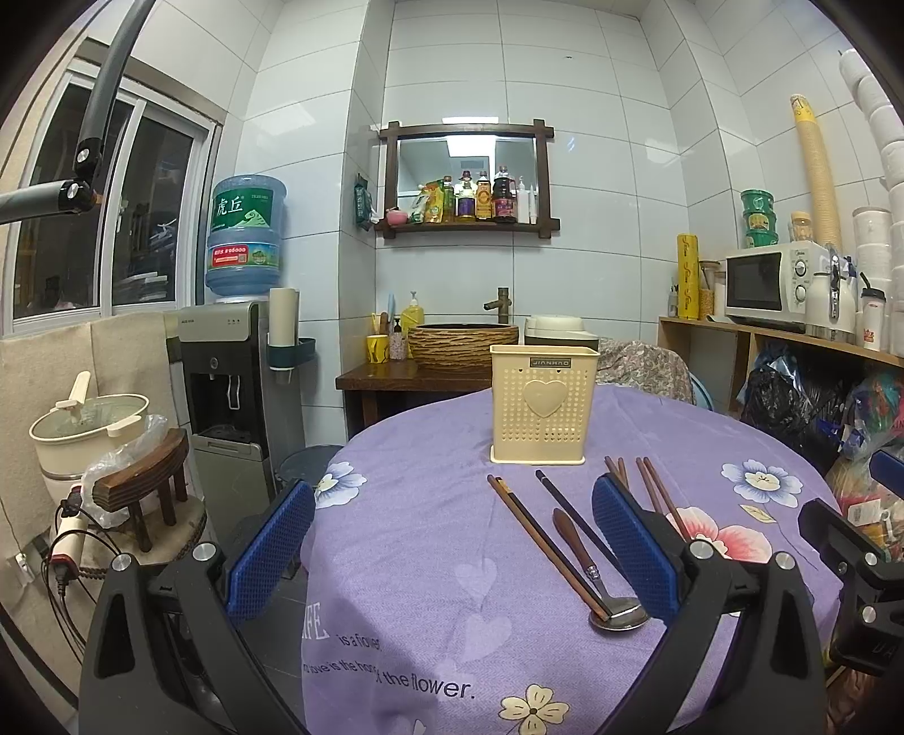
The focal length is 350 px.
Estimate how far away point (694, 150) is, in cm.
104.7
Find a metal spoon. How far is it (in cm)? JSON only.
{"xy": [626, 613], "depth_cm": 18.1}
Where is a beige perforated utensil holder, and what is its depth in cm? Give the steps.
Location: (541, 386)
Edge pixels: (493, 404), (591, 405)
Span in the image = √((591 - 493)² + (405 - 404)²) = 98 px
Physical span ≈ 12.9 cm
Depth = focal length · physical span / span in the image = 350 · 12.9 / 98 = 46.1 cm
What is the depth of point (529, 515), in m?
0.33
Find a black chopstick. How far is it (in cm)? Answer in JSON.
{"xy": [547, 483], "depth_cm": 39.4}
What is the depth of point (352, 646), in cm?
18.4
